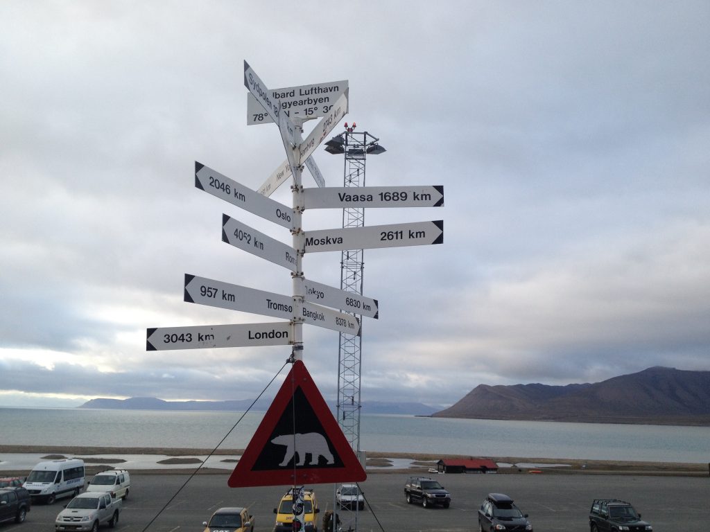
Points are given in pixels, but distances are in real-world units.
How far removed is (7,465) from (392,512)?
144 ft

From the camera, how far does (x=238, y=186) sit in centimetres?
546

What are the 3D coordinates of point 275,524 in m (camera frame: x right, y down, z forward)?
(-3.40, 11.06, 23.56)

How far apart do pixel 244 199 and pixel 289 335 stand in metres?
1.43

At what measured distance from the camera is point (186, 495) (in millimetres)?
32406

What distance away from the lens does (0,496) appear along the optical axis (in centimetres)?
2200

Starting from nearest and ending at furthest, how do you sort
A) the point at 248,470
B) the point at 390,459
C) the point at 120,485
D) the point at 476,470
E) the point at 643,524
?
the point at 248,470 → the point at 643,524 → the point at 120,485 → the point at 476,470 → the point at 390,459

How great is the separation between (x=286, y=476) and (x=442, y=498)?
89.1ft

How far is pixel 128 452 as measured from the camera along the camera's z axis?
71.6 meters

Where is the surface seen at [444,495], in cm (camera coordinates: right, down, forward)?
(475, 1226, 2936)

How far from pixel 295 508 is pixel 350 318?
230 centimetres

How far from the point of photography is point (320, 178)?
283 inches

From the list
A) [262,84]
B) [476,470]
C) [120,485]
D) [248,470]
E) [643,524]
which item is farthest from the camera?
[476,470]

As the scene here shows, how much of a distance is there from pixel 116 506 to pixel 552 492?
27.4 meters

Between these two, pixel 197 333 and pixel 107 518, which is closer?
pixel 197 333

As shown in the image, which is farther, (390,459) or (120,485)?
(390,459)

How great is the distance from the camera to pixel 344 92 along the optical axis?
6359 millimetres

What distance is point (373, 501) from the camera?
30.9m

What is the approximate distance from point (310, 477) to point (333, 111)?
382cm

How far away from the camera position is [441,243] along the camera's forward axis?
5.81 meters

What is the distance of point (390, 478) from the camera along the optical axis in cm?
4306

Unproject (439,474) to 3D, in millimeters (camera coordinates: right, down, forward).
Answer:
(7445, 18473, 48625)

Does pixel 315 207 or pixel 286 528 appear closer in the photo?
pixel 315 207
